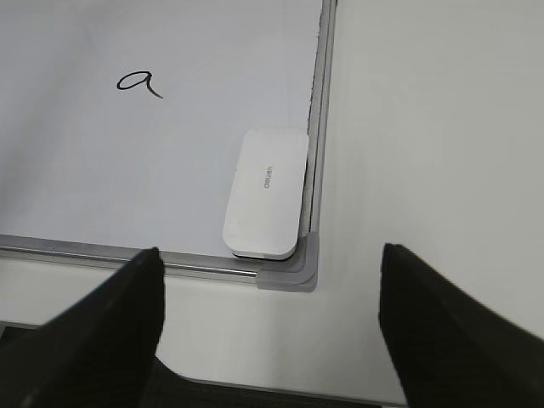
Operator: Which would the camera see as farther away: the point at (320, 127) or the surface at (346, 319)?
Robot: The point at (320, 127).
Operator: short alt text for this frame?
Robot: Gripper above a whiteboard on a white table
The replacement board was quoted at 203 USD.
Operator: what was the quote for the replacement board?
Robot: 203 USD
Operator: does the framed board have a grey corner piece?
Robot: Yes, it does
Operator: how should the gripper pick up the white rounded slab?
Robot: Grip gently across its narrow sides
